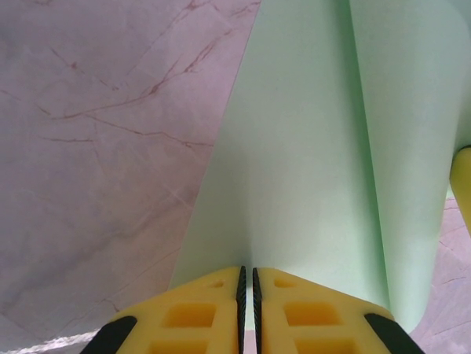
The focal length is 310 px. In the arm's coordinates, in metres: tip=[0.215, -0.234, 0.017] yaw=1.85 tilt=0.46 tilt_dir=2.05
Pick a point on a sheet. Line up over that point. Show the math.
Sheet: pixel (314, 149)
Going straight down, the gripper lands at: (246, 278)
Error right in the picture ≈ 0.021 m
Error up in the picture ≈ 0.039 m
Picture right, in the arm's axes = (cos(yaw), sin(yaw)) = (cos(1.85), sin(1.85)) = (-0.276, 0.961)
Picture up, in the arm's axes = (-sin(yaw), cos(yaw)) = (-0.961, -0.276)
Move = error right × picture right + error up × picture up = 0.021 × (-0.276, 0.961) + 0.039 × (-0.961, -0.276) = (-0.043, 0.009) m
Target = tip + move = (0.215, -0.234) + (-0.043, 0.009) = (0.172, -0.225) m
Distance to move = √((-0.043)² + 0.009²) = 0.044 m
Lined up to begin with (within 0.02 m)? 0.044 ≥ 0.02, so no
